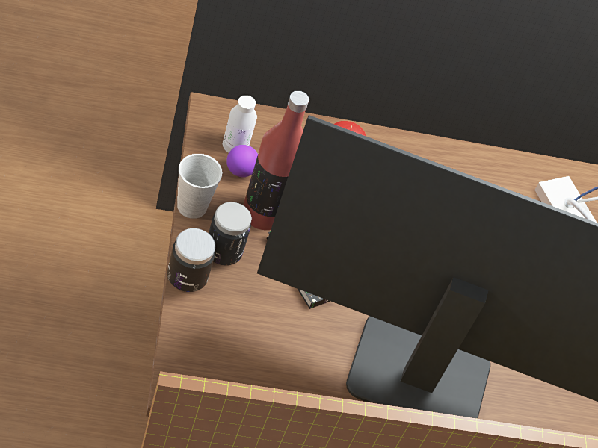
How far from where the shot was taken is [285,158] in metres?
2.11

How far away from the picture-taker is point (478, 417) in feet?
6.94

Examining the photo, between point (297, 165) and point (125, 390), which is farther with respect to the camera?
point (125, 390)

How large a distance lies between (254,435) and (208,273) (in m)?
0.46

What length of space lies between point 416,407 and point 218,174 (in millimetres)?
504

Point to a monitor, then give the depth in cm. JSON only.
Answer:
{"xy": [436, 272], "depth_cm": 193.5}

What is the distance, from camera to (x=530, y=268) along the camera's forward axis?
1.87m

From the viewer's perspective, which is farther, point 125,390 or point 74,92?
point 74,92

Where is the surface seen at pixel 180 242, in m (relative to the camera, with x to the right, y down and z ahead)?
(-0.189, 0.029, 2.092)

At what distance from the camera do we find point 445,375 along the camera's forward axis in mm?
2149

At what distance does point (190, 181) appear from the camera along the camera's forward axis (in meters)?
2.24

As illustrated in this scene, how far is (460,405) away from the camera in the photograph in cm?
212.1

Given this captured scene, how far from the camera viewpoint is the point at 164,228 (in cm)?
302.2

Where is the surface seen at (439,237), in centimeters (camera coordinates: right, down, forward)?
(20.1, 2.0, 187.4)

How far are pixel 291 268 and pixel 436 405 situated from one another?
1.090 feet

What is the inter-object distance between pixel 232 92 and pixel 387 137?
423 millimetres

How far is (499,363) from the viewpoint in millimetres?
2055

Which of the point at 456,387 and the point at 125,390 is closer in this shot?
the point at 456,387
